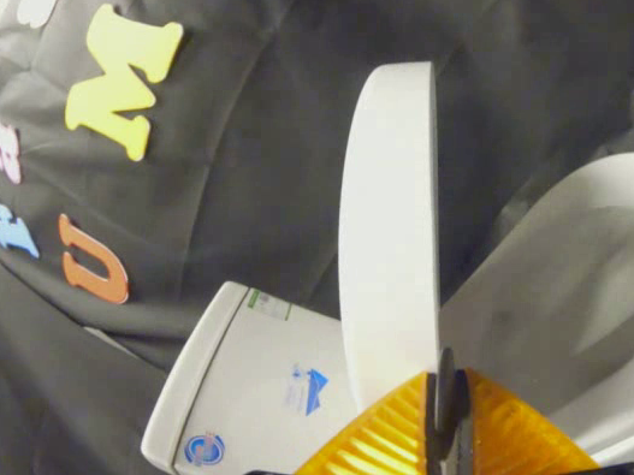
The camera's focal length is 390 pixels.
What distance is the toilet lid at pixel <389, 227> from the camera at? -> It's 13.9 centimetres away.
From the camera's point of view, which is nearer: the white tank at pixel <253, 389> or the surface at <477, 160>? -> I'd say the white tank at pixel <253, 389>.
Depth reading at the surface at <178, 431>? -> I'd estimate 38.9 centimetres.
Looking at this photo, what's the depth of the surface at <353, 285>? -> That's 14.2 centimetres.
